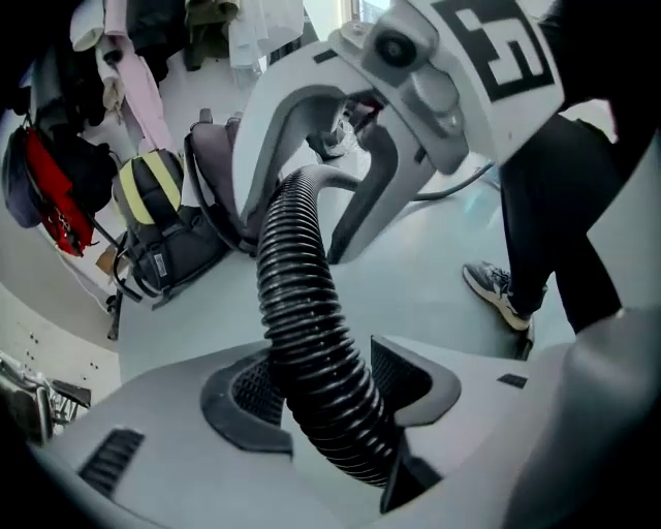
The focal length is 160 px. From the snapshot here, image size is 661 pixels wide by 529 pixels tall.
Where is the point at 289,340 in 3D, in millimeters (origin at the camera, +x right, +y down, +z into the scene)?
(-25, 47, 86)

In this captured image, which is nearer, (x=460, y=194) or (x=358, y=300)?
(x=358, y=300)

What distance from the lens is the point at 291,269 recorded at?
9.6cm

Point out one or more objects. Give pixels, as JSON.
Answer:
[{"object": "hose", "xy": [298, 278]}]

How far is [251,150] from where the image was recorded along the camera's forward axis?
71 mm

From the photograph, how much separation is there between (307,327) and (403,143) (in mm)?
120

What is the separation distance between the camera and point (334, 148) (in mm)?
920

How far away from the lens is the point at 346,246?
0.360ft

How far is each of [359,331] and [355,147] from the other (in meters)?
1.329

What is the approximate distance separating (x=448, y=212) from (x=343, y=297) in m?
0.611

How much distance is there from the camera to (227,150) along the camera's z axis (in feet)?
0.870

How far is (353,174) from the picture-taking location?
83.1cm

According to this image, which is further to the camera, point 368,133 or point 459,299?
point 459,299

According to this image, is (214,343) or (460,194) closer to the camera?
(214,343)

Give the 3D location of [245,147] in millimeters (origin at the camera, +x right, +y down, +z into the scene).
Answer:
(-49, -65, 71)

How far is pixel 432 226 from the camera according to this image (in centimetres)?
53.4

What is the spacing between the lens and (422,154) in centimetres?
7.4

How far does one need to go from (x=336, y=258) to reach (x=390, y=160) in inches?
2.99
